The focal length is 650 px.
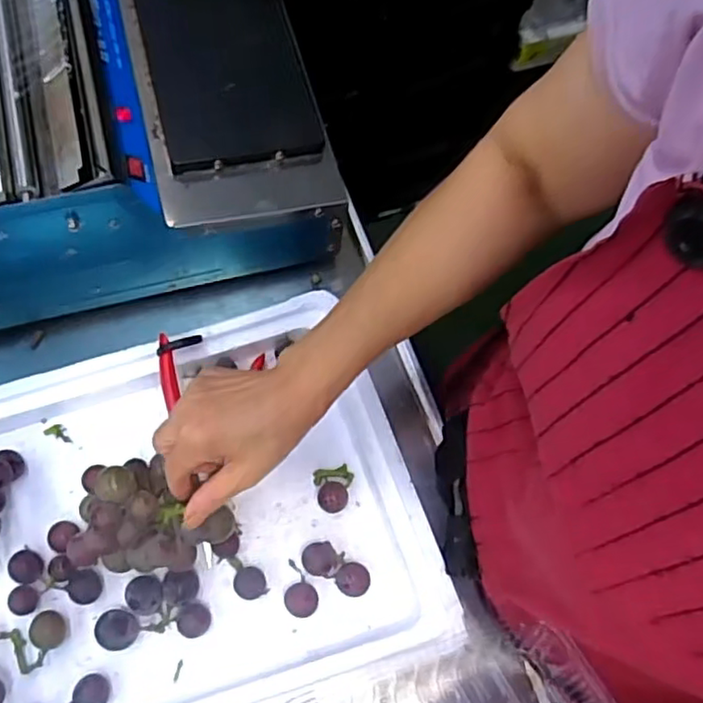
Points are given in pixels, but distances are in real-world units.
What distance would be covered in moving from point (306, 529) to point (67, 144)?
1.088 ft

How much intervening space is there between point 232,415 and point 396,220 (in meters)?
1.291

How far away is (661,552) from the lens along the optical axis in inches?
10.61

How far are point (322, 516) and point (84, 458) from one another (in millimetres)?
205

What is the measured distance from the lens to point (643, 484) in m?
0.266

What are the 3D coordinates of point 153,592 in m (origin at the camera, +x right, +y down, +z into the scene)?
(-0.149, 0.181, 0.455)

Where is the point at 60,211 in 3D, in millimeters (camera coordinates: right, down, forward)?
(-207, -97, 445)

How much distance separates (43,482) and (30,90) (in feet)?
0.991

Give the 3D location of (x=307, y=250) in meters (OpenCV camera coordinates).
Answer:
(-0.044, -0.088, 0.592)

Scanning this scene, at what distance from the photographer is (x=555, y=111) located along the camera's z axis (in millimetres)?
376

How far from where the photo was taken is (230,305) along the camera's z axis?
2.014ft

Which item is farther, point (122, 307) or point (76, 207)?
point (122, 307)

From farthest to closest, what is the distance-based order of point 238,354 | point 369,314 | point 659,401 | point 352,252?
point 352,252
point 238,354
point 369,314
point 659,401

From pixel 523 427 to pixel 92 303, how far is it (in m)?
0.382

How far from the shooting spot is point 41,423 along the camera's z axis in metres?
0.521

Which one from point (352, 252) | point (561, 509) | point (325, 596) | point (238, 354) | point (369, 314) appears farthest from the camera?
point (352, 252)

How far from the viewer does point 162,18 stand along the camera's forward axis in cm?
60.7

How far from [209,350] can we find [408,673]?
11.76 inches

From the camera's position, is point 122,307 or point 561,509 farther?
point 122,307

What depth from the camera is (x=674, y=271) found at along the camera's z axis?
249 mm

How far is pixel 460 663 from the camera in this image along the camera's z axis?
48.3 centimetres

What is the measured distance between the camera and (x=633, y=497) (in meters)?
0.271
